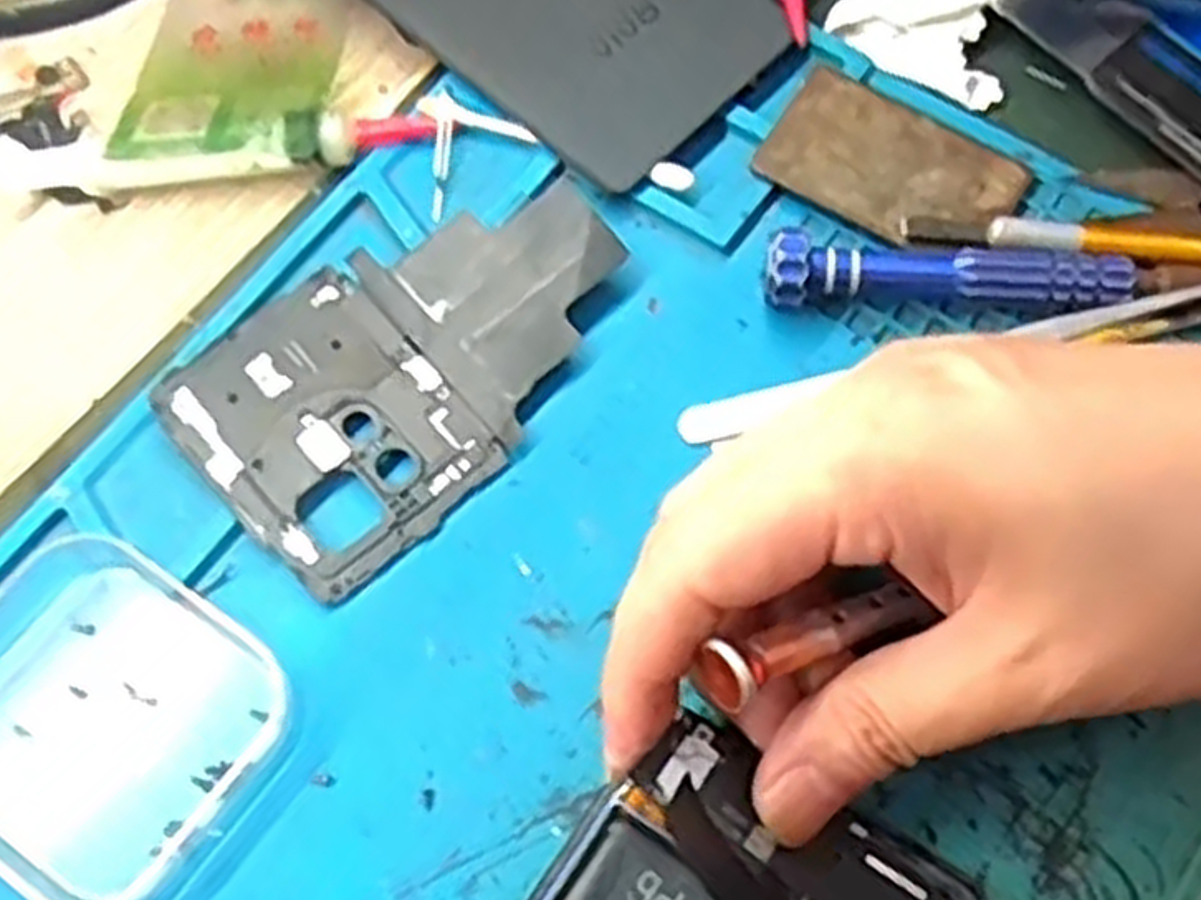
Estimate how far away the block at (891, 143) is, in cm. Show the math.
Opposite edges: (787, 104), (1010, 214)
Actual span parallel to the image plane ≈ 6.0 cm
Span in pixels = √((1010 - 787)² + (214 - 104)²) = 249 px
Focal length ≈ 1230 px
Distance = focal length × actual span / span in pixels = 1230 × 6.0 / 249 = 29.6 cm
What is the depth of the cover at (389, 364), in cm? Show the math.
Opposite edges: (231, 510), (604, 222)
Actual span parallel to the image plane ≈ 10.8 cm
Span in pixels = √((604 - 231)² + (510 - 222)²) = 471 px
Distance = focal length × actual span / span in pixels = 1230 × 10.8 / 471 = 28.2 cm
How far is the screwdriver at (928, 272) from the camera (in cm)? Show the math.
Opposite edges: (765, 267), (1137, 274)
Actual span parallel to the image plane ≈ 8.5 cm
Span in pixels = √((1137 - 765)² + (274 - 267)²) = 372 px
Distance = focal length × actual span / span in pixels = 1230 × 8.5 / 372 = 28.1 cm
